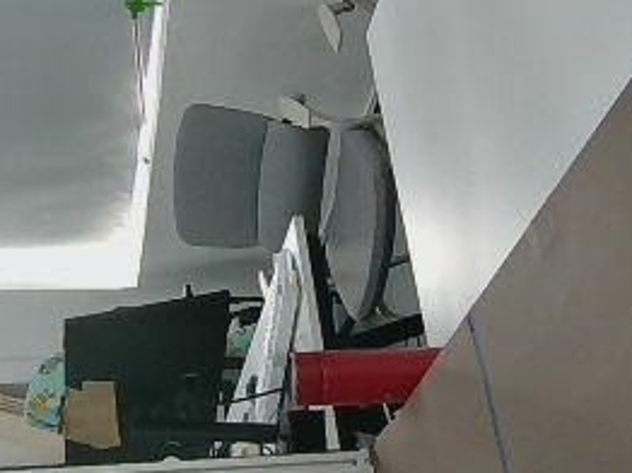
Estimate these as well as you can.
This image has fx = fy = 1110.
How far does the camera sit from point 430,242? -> 59.2 in
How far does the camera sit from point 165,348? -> 86.2 in
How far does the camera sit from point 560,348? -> 35.6 in
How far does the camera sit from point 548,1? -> 45.0 in
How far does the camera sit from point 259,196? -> 125.9 in
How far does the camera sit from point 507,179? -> 49.3 in
